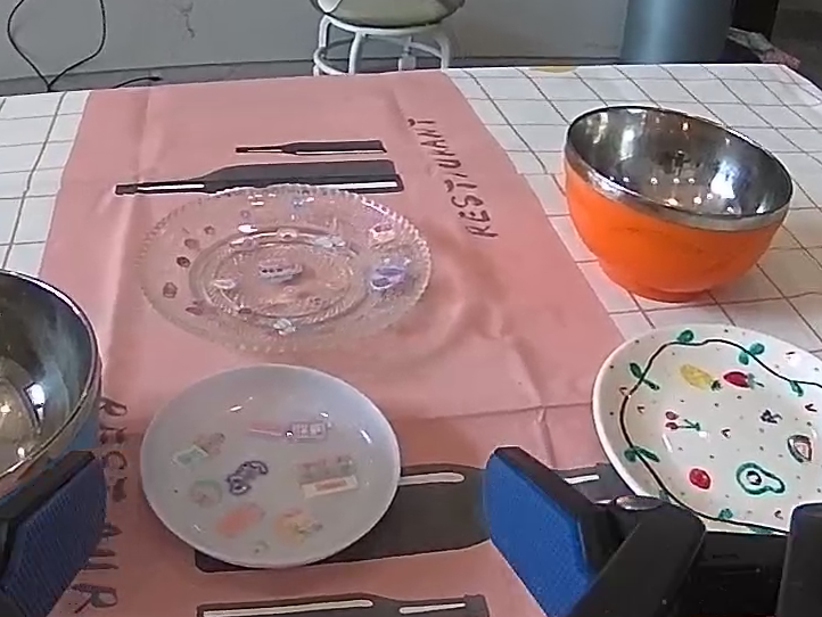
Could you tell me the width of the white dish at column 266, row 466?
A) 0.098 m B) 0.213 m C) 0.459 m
A) 0.098 m

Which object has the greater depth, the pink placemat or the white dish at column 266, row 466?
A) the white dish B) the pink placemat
B) the pink placemat

